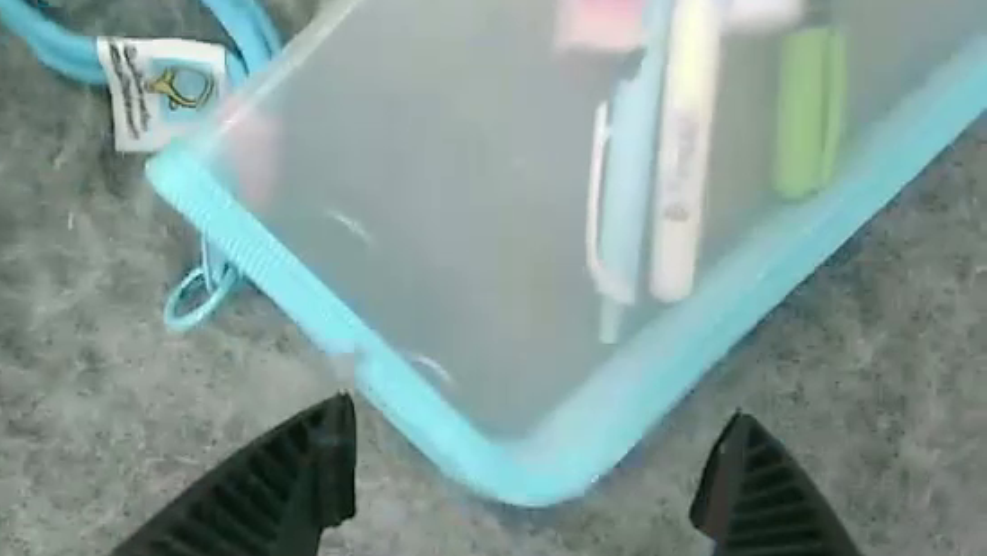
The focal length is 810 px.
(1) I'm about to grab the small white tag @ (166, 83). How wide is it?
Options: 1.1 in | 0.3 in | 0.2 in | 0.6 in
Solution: 1.1 in
